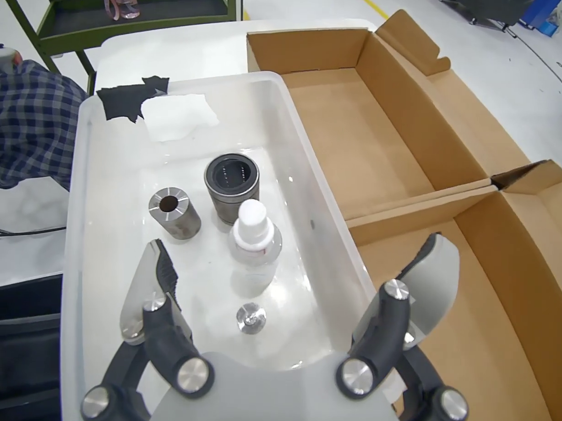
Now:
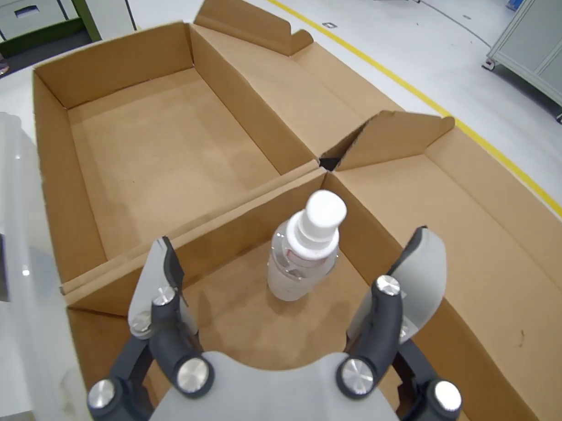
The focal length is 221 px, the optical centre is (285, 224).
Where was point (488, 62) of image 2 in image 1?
out of view
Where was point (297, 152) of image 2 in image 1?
[465, 167]
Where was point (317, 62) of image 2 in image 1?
[451, 87]
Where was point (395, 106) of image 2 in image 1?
[517, 146]
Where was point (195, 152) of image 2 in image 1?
[360, 143]
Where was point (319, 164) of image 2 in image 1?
[491, 183]
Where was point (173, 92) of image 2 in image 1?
[338, 86]
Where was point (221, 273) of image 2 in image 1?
[383, 244]
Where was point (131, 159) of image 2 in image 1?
[310, 134]
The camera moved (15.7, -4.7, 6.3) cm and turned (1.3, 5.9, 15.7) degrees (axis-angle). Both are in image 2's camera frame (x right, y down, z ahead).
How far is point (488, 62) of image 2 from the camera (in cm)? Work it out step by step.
In image 1: out of view, so can't triangulate
Depth by eye ≈ 201.7 cm
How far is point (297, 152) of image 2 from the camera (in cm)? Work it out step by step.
In image 1: (465, 167)
Lens distortion: too large to triangulate
Depth by eye ≈ 21.6 cm
